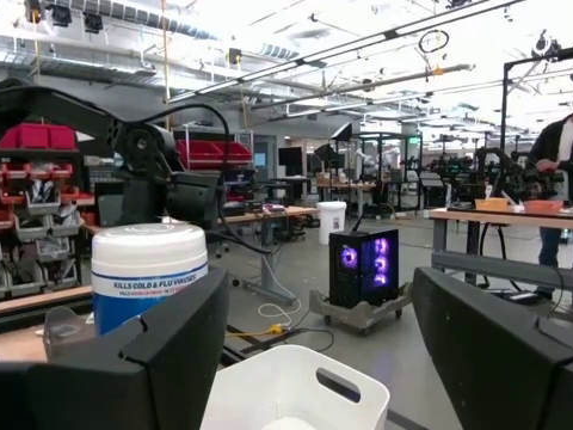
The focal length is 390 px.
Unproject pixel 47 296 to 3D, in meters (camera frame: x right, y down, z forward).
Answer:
(-0.498, 0.170, 0.790)

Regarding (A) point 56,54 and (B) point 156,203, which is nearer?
(B) point 156,203

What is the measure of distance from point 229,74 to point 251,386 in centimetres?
507.6

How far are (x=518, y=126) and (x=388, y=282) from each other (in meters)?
2.773

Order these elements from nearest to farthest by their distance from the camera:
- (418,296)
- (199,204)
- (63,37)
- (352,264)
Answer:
(418,296)
(199,204)
(352,264)
(63,37)

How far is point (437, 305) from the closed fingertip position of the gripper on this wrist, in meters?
0.032

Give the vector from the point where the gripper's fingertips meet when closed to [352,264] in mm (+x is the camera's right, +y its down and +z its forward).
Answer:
(370, 265, 2111)

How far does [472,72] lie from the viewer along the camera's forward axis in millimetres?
4987

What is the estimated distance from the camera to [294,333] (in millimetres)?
2304

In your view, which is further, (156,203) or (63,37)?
(63,37)

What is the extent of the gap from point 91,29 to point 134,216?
13.859 ft

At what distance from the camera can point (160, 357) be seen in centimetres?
6.2

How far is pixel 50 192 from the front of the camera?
2136 mm

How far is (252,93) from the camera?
516.0 centimetres

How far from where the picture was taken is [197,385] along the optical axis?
0.261 ft

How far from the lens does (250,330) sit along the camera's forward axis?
2.391 m

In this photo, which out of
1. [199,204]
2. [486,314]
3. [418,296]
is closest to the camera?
[486,314]

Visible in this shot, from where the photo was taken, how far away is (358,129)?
5402mm

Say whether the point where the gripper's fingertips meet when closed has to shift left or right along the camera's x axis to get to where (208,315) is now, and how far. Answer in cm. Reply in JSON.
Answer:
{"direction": "left", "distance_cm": 2.6}

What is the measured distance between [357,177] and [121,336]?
16.463ft

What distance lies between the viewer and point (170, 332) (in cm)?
6.7

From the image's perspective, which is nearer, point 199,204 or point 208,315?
point 208,315

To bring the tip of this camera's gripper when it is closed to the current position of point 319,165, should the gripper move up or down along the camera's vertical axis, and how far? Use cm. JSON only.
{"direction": "up", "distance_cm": 65.4}

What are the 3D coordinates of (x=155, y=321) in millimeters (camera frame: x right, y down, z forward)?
(-24, 20, 71)

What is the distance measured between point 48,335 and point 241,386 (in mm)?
403

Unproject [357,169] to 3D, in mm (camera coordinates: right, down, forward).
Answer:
(911, -590, 4981)
